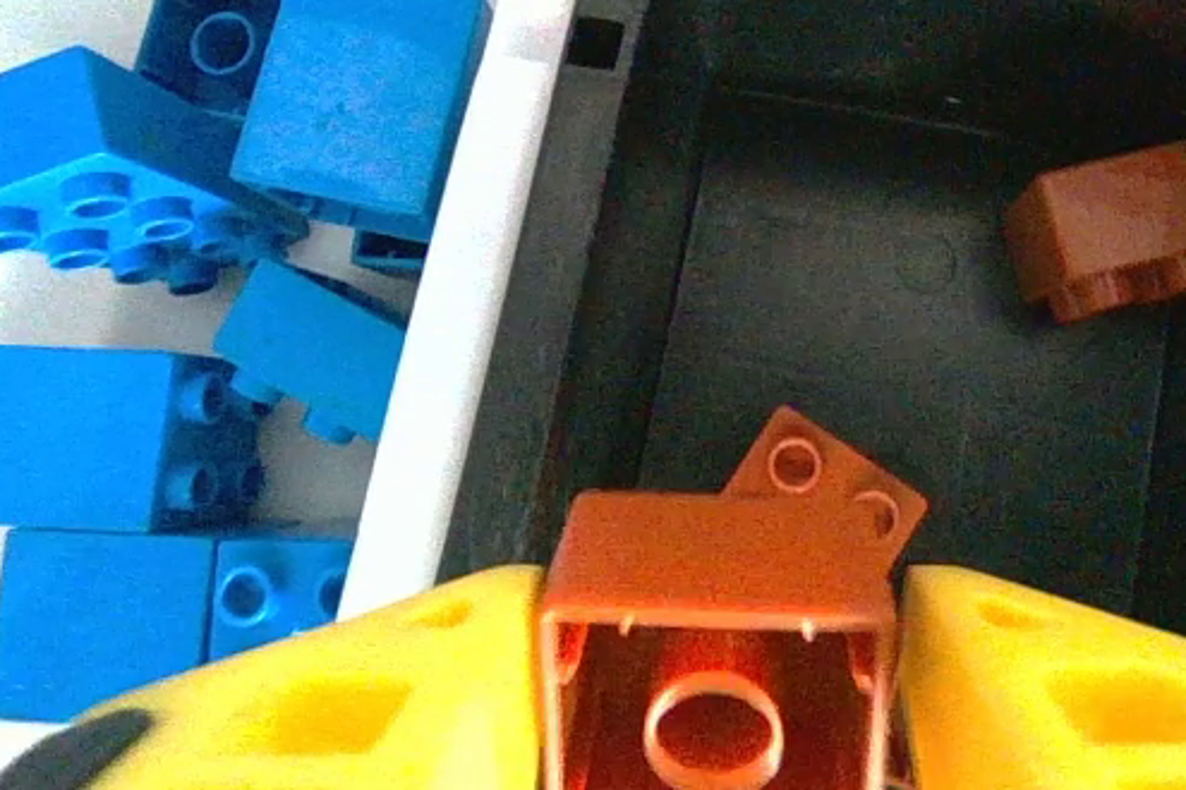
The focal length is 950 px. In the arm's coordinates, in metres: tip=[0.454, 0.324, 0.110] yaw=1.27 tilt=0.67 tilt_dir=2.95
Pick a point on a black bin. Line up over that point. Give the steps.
Black bin: pixel (834, 46)
Where the gripper would land: (728, 614)
Offset right in the picture ≈ 0.015 m
Offset up in the picture ≈ 0.087 m
Picture right, in the arm's axes = (cos(yaw), sin(yaw)) = (cos(1.27), sin(1.27)) = (0.296, 0.955)
Picture up, in the arm's axes = (-sin(yaw), cos(yaw)) = (-0.955, 0.296)
Move = offset right × picture right + offset up × picture up = 0.015 × (0.296, 0.955) + 0.087 × (-0.955, 0.296) = (-0.079, 0.040) m
Goal = tip + move = (0.454, 0.324) + (-0.079, 0.040) = (0.375, 0.364) m
Length of the move = √((-0.079)² + 0.040²) = 0.089 m
Lined up to begin with (within 0.02 m)? 0.089 ≥ 0.02, so no
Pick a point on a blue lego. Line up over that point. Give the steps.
Blue lego: pixel (372, 58)
Where the gripper would land: (728, 614)
Offset right in the picture ≈ -0.058 m
Offset up in the picture ≈ 0.077 m
Picture right, in the arm's axes = (cos(yaw), sin(yaw)) = (cos(1.27), sin(1.27)) = (0.296, 0.955)
Picture up, in the arm's axes = (-sin(yaw), cos(yaw)) = (-0.955, 0.296)
Move = offset right × picture right + offset up × picture up = -0.058 × (0.296, 0.955) + 0.077 × (-0.955, 0.296) = (-0.091, -0.033) m
Goal = tip + move = (0.454, 0.324) + (-0.091, -0.033) = (0.363, 0.291) m
Length of the move = √((-0.091)² + (-0.033)²) = 0.097 m
Lined up to begin with (within 0.02 m)? 0.097 ≥ 0.02, so no
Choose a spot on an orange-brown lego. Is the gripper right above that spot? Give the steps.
Orange-brown lego: pixel (1117, 231)
Where the gripper would land: (728, 614)
Offset right in the picture ≈ 0.061 m
Offset up in the picture ≈ 0.052 m
Picture right, in the arm's axes = (cos(yaw), sin(yaw)) = (cos(1.27), sin(1.27)) = (0.296, 0.955)
Picture up, in the arm's axes = (-sin(yaw), cos(yaw)) = (-0.955, 0.296)
Move = offset right × picture right + offset up × picture up = 0.061 × (0.296, 0.955) + 0.052 × (-0.955, 0.296) = (-0.032, 0.074) m
Goal = tip + move = (0.454, 0.324) + (-0.032, 0.074) = (0.422, 0.398) m
Length of the move = √((-0.032)² + 0.074²) = 0.081 m
Lined up (within 0.02 m)? 0.081 ≥ 0.02, so no
